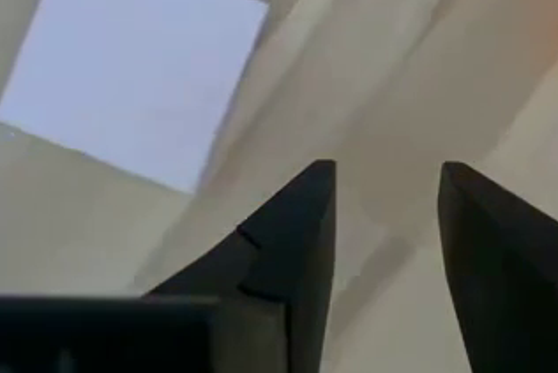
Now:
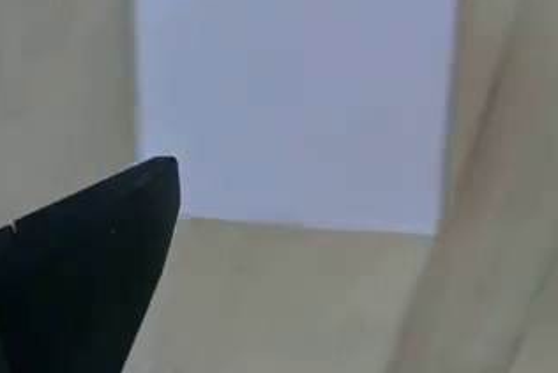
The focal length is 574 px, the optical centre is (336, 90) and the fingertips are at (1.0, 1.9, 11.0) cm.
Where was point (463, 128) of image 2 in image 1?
[232, 132]
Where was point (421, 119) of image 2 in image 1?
[206, 115]
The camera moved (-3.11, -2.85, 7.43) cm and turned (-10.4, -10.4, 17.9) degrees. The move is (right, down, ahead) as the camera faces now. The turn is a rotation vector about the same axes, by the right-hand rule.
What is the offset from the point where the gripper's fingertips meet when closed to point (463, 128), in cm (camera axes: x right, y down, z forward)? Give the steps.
Match in image 1: (232, 132)
Lens distortion: small
Without the rotation = (232, 132) rotated by (10.4, 10.4, -17.9) degrees = (337, 43)
Disparity in x = 337 − 463 = -126 px
Pixels from centre = 337 − 336 = 1 px
Depth = (focal length × move right − pixels from centre × move ahead) / disparity = (574 × (-3.11) − 1 × 7.43) / (-126) = (-1785.14 − 7.43) / (-126) = -1792.57 / (-126) = 14.2 cm
Right of the camera = (x − centre x) × depth / focal length = (463 − 336) × 14.2 / 574 = 3.1 cm
Down from the camera = (y − centre y) × depth / focal length = (128 − 90) × 14.2 / 574 = 0.9 cm
Offset = (right, down, depth) − fingertips = (3.1, 0.9, 14.2) − (1.0, 1.9, 11.0) = (2.1, -1.0, 3.2) cm
Would the fingertips close on that exact spot? no
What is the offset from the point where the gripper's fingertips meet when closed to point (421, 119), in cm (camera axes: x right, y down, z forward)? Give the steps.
Match in image 1: (206, 115)
Lens distortion: small
Without the rotation = (206, 115) rotated by (10.4, 10.4, -17.9) degrees = (308, 34)
Disparity in x = 308 − 421 = -113 px
Pixels from centre = 308 − 336 = -28 px
Depth = (focal length × move right − pixels from centre × move ahead) / disparity = (574 × (-3.11) − (-28) × 7.43) / (-113) = (-1785.14 − (-208.04)) / (-113) = -1577.1 / (-113) = 14.0 cm
Right of the camera = (x − centre x) × depth / focal length = (421 − 336) × 14.0 / 574 = 2.1 cm
Down from the camera = (y − centre y) × depth / focal length = (119 − 90) × 14.0 / 574 = 0.7 cm
Offset = (right, down, depth) − fingertips = (2.1, 0.7, 14.0) − (1.0, 1.9, 11.0) = (1.1, -1.2, 3.0) cm
Would the fingertips close on that exact spot? no
